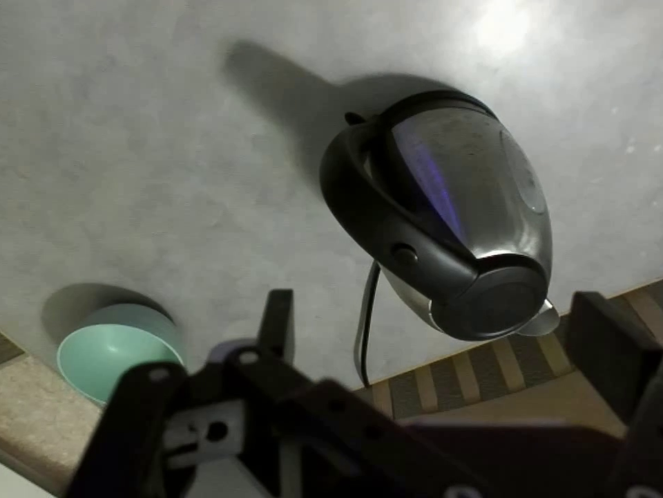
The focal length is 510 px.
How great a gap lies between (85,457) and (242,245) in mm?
516

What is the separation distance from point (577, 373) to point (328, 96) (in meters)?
0.479

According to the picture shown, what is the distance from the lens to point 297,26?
457 millimetres

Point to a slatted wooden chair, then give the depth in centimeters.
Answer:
[508,366], 69.5 centimeters

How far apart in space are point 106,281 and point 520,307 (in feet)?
1.597

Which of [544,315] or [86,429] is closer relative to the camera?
[544,315]

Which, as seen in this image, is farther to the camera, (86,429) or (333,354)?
(86,429)

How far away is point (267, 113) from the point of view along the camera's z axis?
1.655ft

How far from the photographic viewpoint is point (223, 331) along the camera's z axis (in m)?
0.679

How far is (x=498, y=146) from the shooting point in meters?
0.409

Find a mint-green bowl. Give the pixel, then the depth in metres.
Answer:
[108,352], 0.656 metres

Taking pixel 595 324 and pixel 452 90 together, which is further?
pixel 452 90

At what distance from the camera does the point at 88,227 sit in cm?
57.9

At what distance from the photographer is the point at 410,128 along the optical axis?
445 mm

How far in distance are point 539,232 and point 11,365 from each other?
6.412 ft

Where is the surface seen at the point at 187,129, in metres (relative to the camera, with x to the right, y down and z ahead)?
(-0.145, -0.120, 0.513)

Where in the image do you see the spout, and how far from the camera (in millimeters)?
(542,322), 415 millimeters

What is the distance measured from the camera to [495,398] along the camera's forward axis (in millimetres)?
679

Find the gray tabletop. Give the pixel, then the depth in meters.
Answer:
(159,173), 0.540 meters

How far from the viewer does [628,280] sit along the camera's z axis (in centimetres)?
63.6

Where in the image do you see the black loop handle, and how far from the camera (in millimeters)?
[373, 217], 334 millimeters

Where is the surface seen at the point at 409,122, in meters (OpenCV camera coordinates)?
(0.071, -0.114, 0.456)

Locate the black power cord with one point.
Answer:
(367, 325)
